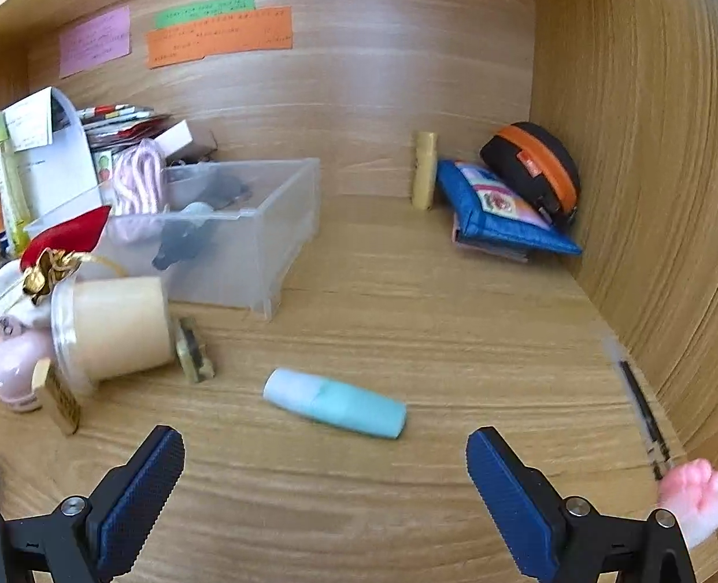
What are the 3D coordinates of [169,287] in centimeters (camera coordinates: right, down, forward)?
(-14.2, -0.6, 24.4)

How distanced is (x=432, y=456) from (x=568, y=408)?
0.097m

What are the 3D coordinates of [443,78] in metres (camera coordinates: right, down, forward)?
(0.115, -0.278, 0.397)

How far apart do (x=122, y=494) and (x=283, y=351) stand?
0.505 feet

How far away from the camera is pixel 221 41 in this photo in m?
0.365

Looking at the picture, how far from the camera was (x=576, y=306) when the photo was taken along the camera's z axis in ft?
0.926

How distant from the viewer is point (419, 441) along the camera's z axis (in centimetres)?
16.1

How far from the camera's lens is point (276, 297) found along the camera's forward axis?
0.815ft

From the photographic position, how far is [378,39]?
0.373 m

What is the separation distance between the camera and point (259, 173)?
0.340 meters

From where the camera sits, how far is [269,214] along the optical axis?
0.213m

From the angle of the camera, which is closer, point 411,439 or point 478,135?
point 411,439

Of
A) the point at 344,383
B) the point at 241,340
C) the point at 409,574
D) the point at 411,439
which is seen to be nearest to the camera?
the point at 409,574

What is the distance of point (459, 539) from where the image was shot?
4.60 inches

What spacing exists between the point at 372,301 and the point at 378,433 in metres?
0.121

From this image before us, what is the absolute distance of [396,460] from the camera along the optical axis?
0.497ft

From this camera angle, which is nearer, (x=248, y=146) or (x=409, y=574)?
(x=409, y=574)

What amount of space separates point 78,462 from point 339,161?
0.442 m

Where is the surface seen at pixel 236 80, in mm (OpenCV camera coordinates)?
(-152, -289, 398)

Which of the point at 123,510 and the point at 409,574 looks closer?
the point at 123,510

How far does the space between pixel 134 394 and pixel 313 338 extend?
117 mm

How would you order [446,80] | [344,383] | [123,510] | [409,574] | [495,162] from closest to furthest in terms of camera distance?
[123,510] < [409,574] < [344,383] < [495,162] < [446,80]

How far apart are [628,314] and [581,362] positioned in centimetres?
7.5
